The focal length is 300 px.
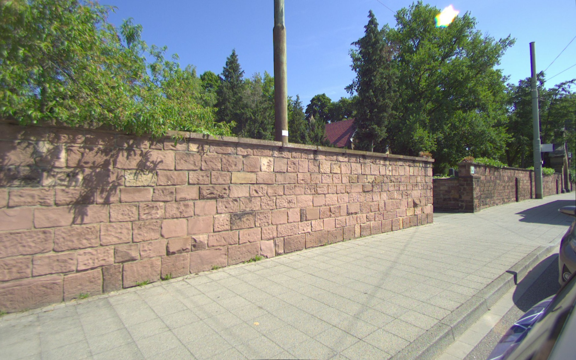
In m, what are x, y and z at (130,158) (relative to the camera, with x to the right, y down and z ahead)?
(-1.92, -0.22, 3.72)

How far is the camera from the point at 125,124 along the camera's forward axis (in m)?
3.60

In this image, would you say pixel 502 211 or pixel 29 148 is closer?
pixel 29 148

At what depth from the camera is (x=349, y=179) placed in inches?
260

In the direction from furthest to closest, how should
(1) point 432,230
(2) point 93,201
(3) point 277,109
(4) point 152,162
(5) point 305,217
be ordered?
(1) point 432,230
(3) point 277,109
(5) point 305,217
(4) point 152,162
(2) point 93,201

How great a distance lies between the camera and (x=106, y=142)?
3.56 m

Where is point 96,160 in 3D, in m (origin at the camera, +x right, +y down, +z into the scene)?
(-2.20, -0.19, 3.49)

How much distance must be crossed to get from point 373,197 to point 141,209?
17.2 ft

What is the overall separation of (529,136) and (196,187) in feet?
115

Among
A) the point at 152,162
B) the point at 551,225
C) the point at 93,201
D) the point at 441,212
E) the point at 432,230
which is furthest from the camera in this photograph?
the point at 441,212

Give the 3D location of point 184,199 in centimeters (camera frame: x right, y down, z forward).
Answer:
(-140, 31, 417)

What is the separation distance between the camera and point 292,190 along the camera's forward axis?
5.46 meters

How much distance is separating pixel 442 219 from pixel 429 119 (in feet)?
63.1

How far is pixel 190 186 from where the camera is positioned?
4.20 metres

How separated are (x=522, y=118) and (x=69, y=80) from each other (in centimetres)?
3819

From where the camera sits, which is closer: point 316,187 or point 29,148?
point 29,148

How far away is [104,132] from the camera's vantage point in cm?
353

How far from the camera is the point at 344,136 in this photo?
159 feet

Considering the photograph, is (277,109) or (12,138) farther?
(277,109)

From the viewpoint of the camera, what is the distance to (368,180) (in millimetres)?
7061

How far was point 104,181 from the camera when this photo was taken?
139 inches

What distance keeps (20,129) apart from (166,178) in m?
1.56

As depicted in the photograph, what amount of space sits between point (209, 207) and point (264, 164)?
47.5 inches
